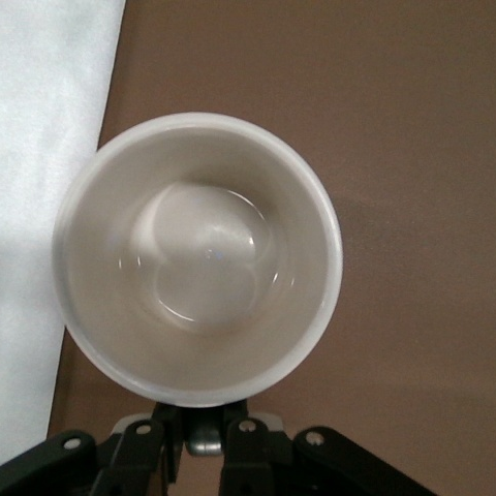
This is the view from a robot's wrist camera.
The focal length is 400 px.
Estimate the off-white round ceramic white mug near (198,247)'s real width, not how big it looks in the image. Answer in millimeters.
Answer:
95 millimeters
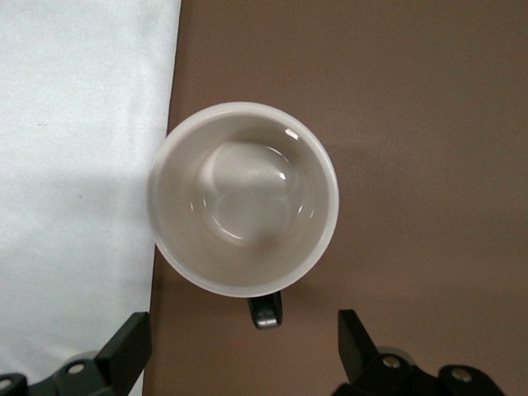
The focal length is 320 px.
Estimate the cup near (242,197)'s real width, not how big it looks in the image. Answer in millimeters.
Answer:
102 millimeters
